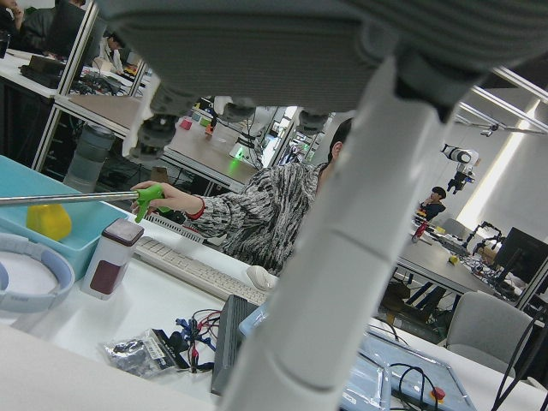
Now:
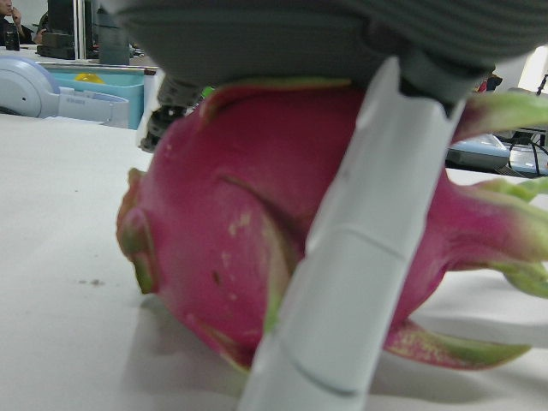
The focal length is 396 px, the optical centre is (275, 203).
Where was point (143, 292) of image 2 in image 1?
out of view
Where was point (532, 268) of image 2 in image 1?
out of view
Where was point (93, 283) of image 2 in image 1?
out of view
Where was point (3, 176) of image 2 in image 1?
out of view
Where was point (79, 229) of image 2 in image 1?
out of view
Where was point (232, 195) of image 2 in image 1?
out of view
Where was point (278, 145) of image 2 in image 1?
out of view
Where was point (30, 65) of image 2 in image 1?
out of view
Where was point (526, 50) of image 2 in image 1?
on the gripper
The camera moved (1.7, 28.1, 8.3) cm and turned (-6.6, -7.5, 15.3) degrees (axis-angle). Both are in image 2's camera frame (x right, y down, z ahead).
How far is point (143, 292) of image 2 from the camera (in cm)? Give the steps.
In image 1: out of view, so can't triangulate
Estimated depth ≈ 12.7 cm
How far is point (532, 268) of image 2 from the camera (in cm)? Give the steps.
In image 1: out of view, so can't triangulate
Estimated depth ≈ 12.0 cm
